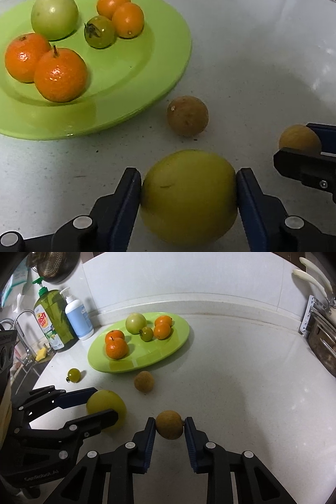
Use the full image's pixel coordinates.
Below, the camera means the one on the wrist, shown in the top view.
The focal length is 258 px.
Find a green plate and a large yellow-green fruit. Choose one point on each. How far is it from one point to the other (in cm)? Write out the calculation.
Green plate: at (145, 84), depth: about 19.1 cm
Large yellow-green fruit: at (188, 196), depth: about 10.2 cm
Difference across the image: about 6.3 cm
Depth difference = 19.1 - 10.2 = 8.9 cm
Distance = sqrt(difference across the image^2 + depth difference^2) = sqrt(6.3^2 + 8.9^2) = 10.9 cm
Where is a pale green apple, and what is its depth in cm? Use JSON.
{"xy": [55, 15], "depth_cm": 20.6}
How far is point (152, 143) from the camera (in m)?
0.176
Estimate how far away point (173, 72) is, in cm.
19.8
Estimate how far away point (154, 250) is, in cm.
12.9
